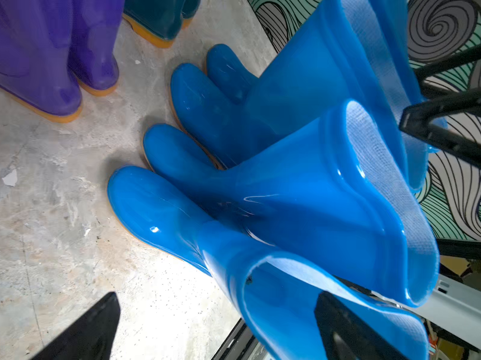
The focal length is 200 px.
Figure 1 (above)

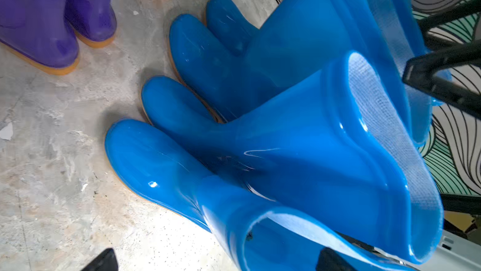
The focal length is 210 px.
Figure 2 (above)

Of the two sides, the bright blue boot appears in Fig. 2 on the right.
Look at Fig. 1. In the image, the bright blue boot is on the right.
